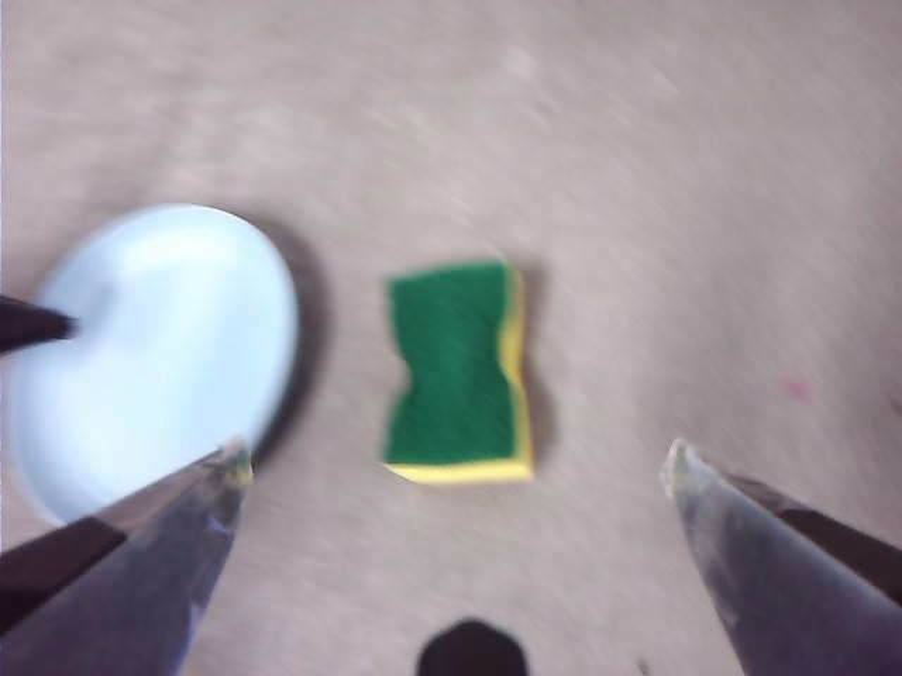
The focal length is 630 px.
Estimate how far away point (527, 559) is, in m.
0.289
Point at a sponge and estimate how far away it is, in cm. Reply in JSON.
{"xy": [458, 430], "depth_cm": 28.6}
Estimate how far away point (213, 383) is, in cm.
37.7
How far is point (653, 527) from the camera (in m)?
0.276
